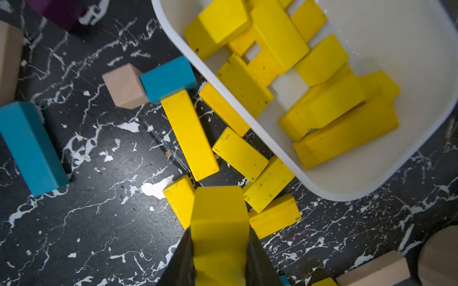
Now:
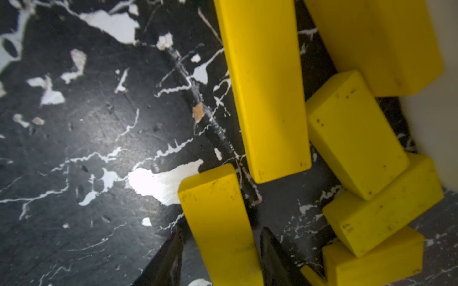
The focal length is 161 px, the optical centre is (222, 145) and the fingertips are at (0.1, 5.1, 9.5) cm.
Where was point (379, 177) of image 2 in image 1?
[254, 170]
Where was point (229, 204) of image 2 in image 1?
[185, 192]
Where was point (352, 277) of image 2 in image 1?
[259, 225]
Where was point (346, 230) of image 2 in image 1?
[246, 199]
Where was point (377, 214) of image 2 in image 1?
[260, 188]
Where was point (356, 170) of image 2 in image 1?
[241, 168]
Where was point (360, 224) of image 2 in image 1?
[253, 195]
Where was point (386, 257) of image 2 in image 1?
[275, 211]
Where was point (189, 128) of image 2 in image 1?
[165, 161]
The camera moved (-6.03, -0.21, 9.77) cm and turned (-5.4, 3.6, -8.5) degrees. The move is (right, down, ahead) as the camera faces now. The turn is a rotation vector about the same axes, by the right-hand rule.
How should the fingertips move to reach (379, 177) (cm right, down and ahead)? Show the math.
In image 1: (254, 170)
Lens distortion: small
Without the rotation = (254, 170) rotated by (5.4, -3.6, 8.5) degrees = (240, 158)
Disparity in x = 240 - 379 = -139 px
Pixels from centre = 240 - 222 = 18 px
Depth = (focal length × move right - pixels from centre × move ahead) / disparity = (161 × (-6.03) - 18 × 9.77) / (-139) = (-970.83 - 175.86) / (-139) = -1146.69 / (-139) = 8.2 cm
Right of the camera = (x - centre x) × depth / focal length = (379 - 222) × 8.2 / 161 = 8.0 cm
Down from the camera = (y - centre y) × depth / focal length = (177 - 145) × 8.2 / 161 = 1.6 cm
Offset = (right, down, depth) - fingertips = (8.0, 1.6, 8.2) - (0.1, 5.1, 9.5) = (7.9, -3.5, -1.3) cm
Between the fingers? no
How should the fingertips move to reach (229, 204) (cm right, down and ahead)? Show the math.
In image 1: (185, 192)
Lens distortion: small
Without the rotation = (185, 192) rotated by (5.4, -3.6, 8.5) degrees = (170, 170)
Disparity in x = 170 - 229 = -59 px
Pixels from centre = 170 - 222 = -52 px
Depth = (focal length × move right - pixels from centre × move ahead) / disparity = (161 × (-6.03) - (-52) × 9.77) / (-59) = (-970.83 - (-508.04)) / (-59) = -462.79 / (-59) = 7.8 cm
Right of the camera ≈ 0.4 cm
Down from the camera ≈ 2.7 cm
Offset = (right, down, depth) - fingertips = (0.4, 2.7, 7.8) - (0.1, 5.1, 9.5) = (0.3, -2.4, -1.7) cm
Between the fingers? no
